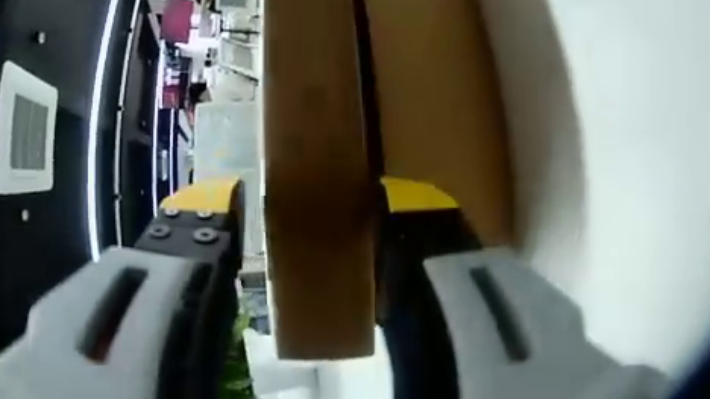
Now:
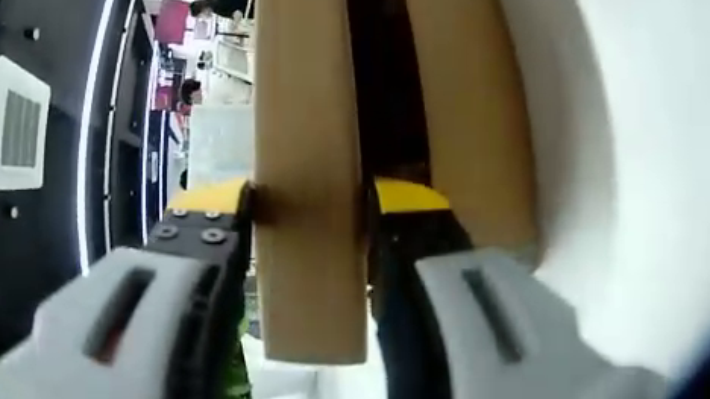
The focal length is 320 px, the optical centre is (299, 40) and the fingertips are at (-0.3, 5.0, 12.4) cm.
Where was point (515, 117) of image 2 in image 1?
[487, 115]
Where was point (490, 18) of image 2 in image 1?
[467, 18]
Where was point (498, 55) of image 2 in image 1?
[473, 52]
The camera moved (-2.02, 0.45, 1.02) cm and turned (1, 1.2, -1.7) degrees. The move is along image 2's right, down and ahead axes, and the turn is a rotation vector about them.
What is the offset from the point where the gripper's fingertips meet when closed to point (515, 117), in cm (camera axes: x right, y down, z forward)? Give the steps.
Match in image 1: (487, 115)
Lens distortion: too large to triangulate
Estimated depth ≈ 15.4 cm
Right of the camera ≈ 12.8 cm
Down from the camera ≈ 4.6 cm
Offset = (right, down, depth) - fingertips = (12.8, 4.6, 15.4) - (-0.3, 5.0, 12.4) = (13.1, -0.4, 3.0) cm
Between the fingers? no
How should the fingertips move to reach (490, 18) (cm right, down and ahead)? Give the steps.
Match in image 1: (467, 18)
Lens distortion: too large to triangulate
Estimated depth ≈ 17.8 cm
Right of the camera ≈ 12.2 cm
Down from the camera ≈ -1.4 cm
Offset = (right, down, depth) - fingertips = (12.2, -1.4, 17.8) - (-0.3, 5.0, 12.4) = (12.5, -6.4, 5.4) cm
Between the fingers? no
